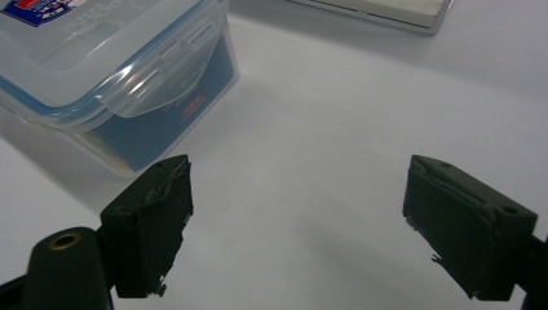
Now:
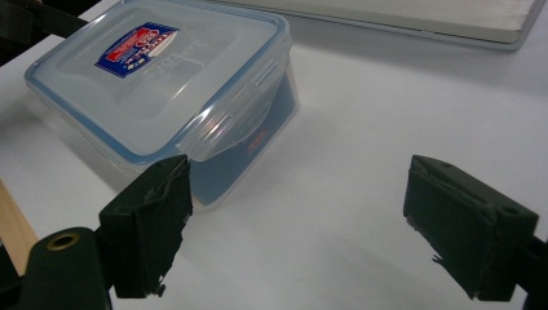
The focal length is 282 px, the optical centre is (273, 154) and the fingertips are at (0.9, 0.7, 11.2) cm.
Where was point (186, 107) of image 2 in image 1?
[110, 59]
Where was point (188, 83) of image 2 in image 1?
[114, 35]
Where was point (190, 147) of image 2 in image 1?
[113, 100]
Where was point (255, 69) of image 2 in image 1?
[187, 25]
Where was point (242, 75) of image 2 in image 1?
[173, 30]
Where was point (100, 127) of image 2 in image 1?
[2, 77]
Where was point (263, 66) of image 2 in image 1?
[196, 24]
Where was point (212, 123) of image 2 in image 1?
[138, 77]
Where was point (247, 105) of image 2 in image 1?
[178, 62]
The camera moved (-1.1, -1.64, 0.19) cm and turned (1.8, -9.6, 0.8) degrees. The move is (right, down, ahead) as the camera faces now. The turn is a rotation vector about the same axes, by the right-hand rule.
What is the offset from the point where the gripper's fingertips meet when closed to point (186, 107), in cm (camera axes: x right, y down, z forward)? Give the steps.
Match in image 1: (110, 59)
Lens distortion: small
With the camera's turn undone = (110, 59) rotated by (-1.8, 9.6, -0.8) degrees = (168, 77)
Parallax in y = 77 − 107 = -30 px
Pixels from centre = 77 − 154 = -77 px
Depth = (focal length × move down − pixels from centre × move ahead) ÷ parallax = (282 × (-1.64) − (-77) × 0.19) ÷ (-30) = (-462.48 − (-14.63)) ÷ (-30) = -447.85 ÷ (-30) = 14.9 cm
Right of the camera = (x − centre x) × depth ÷ focal length = (186 − 273) × 14.9 ÷ 282 = -4.6 cm
Down from the camera = (y − centre y) × depth ÷ focal length = (107 − 154) × 14.9 ÷ 282 = -2.5 cm
Offset = (right, down, depth) − fingertips = (-4.6, -2.5, 14.9) − (0.9, 0.7, 11.2) = (-5.5, -3.2, 3.7) cm
Between the fingers? no
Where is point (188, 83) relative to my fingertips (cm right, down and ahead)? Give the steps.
Match in image 1: (114, 35)
Lens distortion: small
With the camera's turn undone = (114, 35) rotated by (-1.8, 9.6, -0.8) degrees = (171, 55)
Parallax in y = 55 − 83 = -28 px
Pixels from centre = 55 − 154 = -99 px
Depth = (focal length × move down − pixels from centre × move ahead) ÷ parallax = (282 × (-1.64) − (-99) × 0.19) ÷ (-28) = (-462.48 − (-18.81)) ÷ (-28) = -443.67 ÷ (-28) = 15.8 cm
Right of the camera = (x − centre x) × depth ÷ focal length = (188 − 273) × 15.8 ÷ 282 = -4.8 cm
Down from the camera = (y − centre y) × depth ÷ focal length = (83 − 154) × 15.8 ÷ 282 = -4.0 cm
Offset = (right, down, depth) − fingertips = (-4.8, -4.0, 15.8) − (0.9, 0.7, 11.2) = (-5.7, -4.7, 4.6) cm
Between the fingers? no
